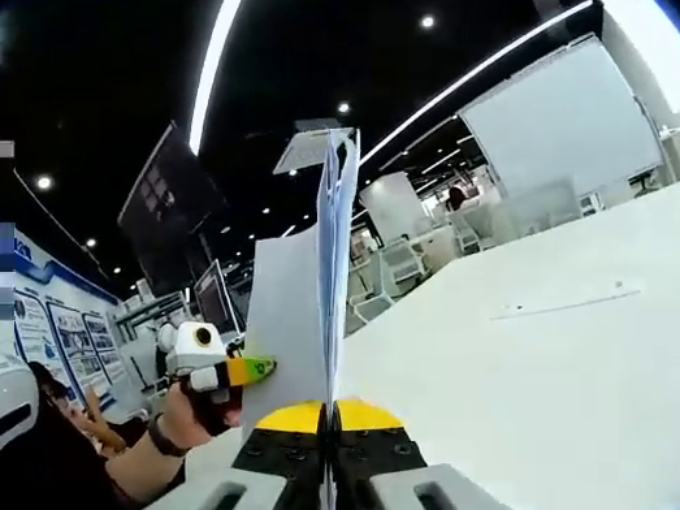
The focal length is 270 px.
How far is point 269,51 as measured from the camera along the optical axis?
77.27 inches

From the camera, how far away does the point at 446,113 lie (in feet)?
14.678

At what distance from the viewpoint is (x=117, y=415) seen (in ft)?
5.593

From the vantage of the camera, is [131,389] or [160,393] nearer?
[160,393]

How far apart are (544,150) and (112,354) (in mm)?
4670

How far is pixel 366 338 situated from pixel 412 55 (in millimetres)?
3528

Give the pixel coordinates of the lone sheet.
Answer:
(568, 303)

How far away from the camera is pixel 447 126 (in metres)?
4.938

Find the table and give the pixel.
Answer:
(588, 393)

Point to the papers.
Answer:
(302,312)

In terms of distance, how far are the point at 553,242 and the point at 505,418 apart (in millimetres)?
650

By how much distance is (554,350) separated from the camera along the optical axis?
247 millimetres

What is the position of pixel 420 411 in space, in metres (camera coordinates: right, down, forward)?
(0.103, 0.192, 0.289)

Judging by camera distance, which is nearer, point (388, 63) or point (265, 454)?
point (265, 454)

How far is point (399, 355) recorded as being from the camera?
19.39 inches

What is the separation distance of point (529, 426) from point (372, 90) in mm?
3921

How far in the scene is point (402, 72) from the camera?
3.018 meters

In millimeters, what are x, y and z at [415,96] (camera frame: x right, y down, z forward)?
(1204, -2522, 3704)

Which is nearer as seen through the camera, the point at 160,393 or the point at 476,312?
the point at 476,312

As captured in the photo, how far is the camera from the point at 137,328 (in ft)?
12.415
